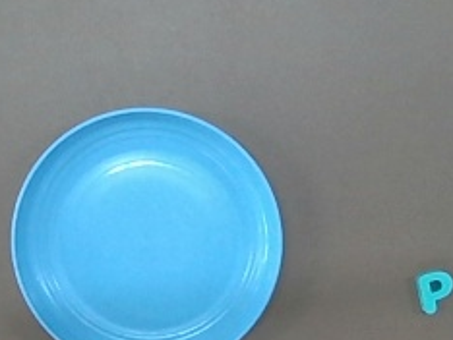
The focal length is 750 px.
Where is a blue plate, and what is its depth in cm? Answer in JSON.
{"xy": [150, 238], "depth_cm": 56.4}
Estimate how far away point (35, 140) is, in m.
0.562
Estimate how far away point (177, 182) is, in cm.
55.8
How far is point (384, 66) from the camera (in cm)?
55.2
